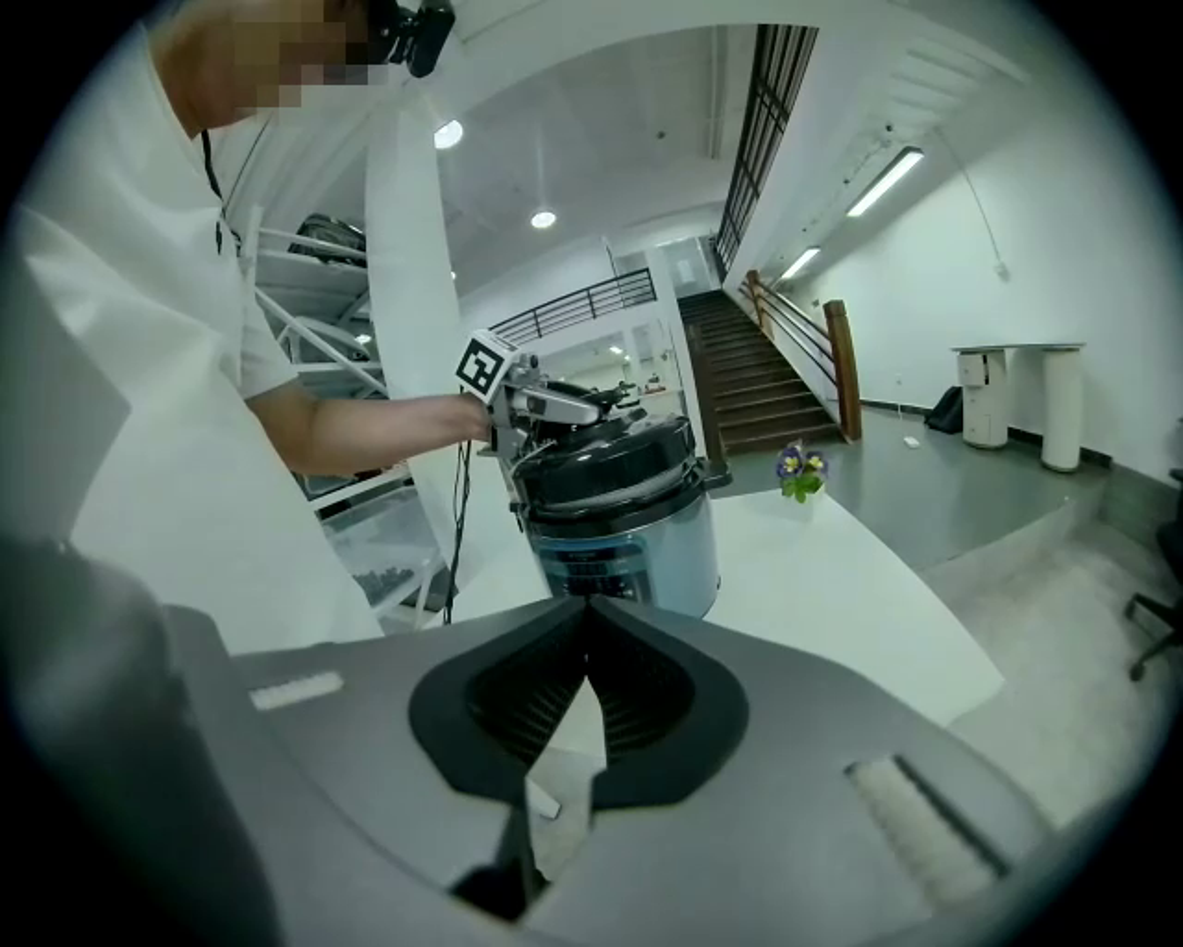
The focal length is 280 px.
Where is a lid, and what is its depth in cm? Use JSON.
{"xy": [621, 459], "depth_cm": 25.5}
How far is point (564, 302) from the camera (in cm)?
621.2
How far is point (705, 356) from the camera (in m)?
2.300
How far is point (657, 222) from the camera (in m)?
5.408
